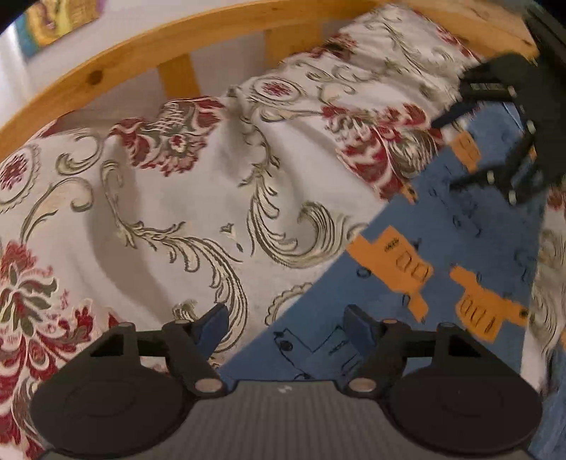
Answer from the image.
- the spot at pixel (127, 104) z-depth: 25.8 cm
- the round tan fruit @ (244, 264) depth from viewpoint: no round tan fruit visible
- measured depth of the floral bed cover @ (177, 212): 20.8 cm
